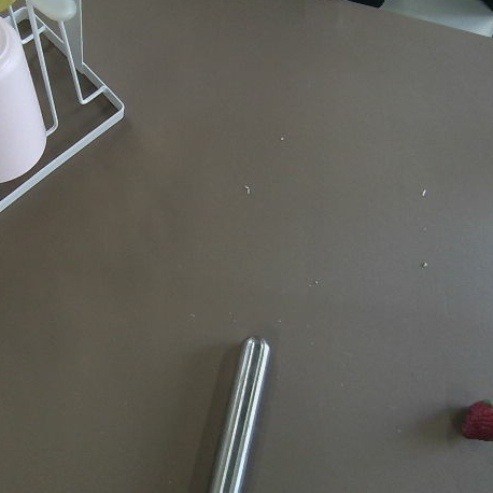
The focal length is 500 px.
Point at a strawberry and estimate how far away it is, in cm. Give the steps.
Pixel: (484, 420)
Edge pixels: (484, 440), (491, 402)
Size in pixels = √((491 − 484)² + (440 − 402)²) = 39 px
Real size ≈ 3.1 cm
Distance = focal length × real size / size in pixels = 500 × 3.1 / 39 = 39.7 cm
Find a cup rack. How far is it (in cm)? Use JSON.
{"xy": [14, 198], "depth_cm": 42.6}
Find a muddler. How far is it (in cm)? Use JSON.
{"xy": [239, 411], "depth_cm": 38.6}
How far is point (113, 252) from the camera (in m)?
0.42
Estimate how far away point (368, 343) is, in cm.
42.9
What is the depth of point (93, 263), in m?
0.42
